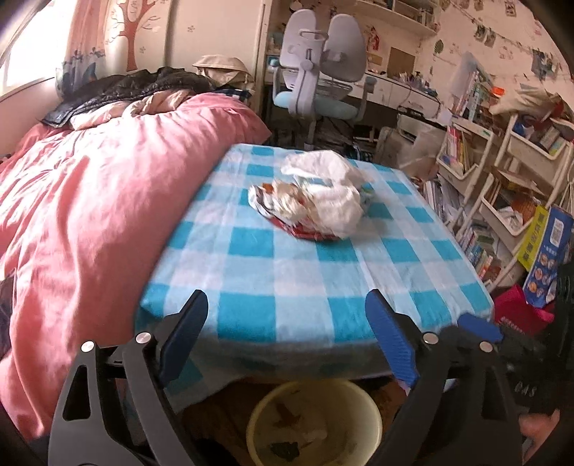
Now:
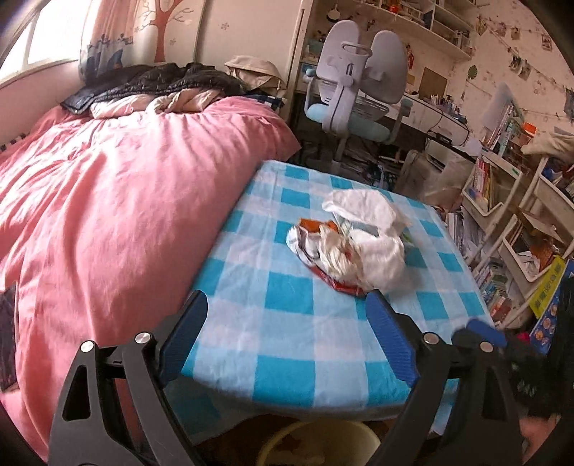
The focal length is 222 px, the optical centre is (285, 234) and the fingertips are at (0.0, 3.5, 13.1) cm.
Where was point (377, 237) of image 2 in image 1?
[332, 187]
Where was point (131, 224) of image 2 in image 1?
[113, 198]
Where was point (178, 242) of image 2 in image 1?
[153, 207]
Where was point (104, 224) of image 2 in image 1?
[91, 203]
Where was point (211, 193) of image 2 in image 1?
[182, 170]
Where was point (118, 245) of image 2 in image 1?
[102, 213]
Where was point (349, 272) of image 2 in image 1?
[300, 212]
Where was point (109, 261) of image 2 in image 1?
[95, 225]
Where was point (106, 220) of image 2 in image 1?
[92, 200]
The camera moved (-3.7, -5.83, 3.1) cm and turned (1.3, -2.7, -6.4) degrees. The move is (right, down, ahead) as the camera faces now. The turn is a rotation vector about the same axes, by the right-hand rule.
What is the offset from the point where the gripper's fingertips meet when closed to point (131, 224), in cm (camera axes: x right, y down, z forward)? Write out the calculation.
In image 1: (113, 198)
Lens distortion: too large to triangulate
Depth ≈ 22.1 cm
Right of the camera ≈ -18.6 cm
Down from the camera ≈ -1.1 cm
Offset = (right, down, depth) - fingertips = (-18.6, -1.1, 22.1) - (0.0, 3.5, 13.1) = (-18.6, -4.6, 9.0) cm
If I closed now, would that point be between the fingertips? no
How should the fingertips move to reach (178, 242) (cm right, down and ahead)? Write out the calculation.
In image 1: (153, 207)
Lens distortion: too large to triangulate
Depth ≈ 24.2 cm
Right of the camera ≈ -12.7 cm
Down from the camera ≈ 1.0 cm
Offset = (right, down, depth) - fingertips = (-12.7, 1.0, 24.2) - (0.0, 3.5, 13.1) = (-12.7, -2.5, 11.1) cm
If I closed now, would that point be between the fingertips? no
